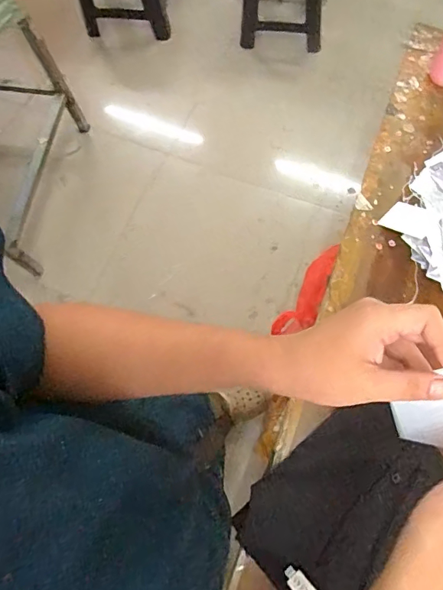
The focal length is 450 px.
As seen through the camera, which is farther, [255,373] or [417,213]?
[417,213]

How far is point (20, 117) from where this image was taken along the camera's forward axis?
167.1 cm

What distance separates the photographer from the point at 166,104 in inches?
72.25

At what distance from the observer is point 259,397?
1.329m

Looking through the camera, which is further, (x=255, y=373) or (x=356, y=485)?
(x=356, y=485)

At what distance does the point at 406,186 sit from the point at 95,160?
1243 mm

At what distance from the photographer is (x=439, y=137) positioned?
0.762m

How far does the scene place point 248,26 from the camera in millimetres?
1705

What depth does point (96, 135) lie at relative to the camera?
1622 mm

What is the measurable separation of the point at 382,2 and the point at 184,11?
865 mm

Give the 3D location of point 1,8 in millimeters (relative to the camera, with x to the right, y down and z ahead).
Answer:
(-545, -719, 1101)

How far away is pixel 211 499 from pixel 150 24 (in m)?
1.848

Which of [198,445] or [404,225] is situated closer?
[198,445]

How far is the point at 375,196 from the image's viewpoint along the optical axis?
0.740 meters

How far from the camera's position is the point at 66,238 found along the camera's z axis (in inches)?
67.57

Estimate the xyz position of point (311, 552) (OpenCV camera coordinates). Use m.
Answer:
(0.114, 0.308, 0.587)

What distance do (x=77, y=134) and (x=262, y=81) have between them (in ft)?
2.570

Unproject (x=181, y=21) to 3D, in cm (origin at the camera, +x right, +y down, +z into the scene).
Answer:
(-16.4, -112.6, 172.2)

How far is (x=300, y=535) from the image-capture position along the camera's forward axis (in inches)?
23.49

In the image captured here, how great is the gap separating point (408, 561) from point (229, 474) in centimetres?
108.8

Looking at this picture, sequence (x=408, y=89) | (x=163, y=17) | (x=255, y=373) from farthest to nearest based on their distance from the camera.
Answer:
1. (x=163, y=17)
2. (x=408, y=89)
3. (x=255, y=373)

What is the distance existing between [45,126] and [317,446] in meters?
1.580

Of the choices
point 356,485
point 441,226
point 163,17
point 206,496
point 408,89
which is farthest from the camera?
point 163,17
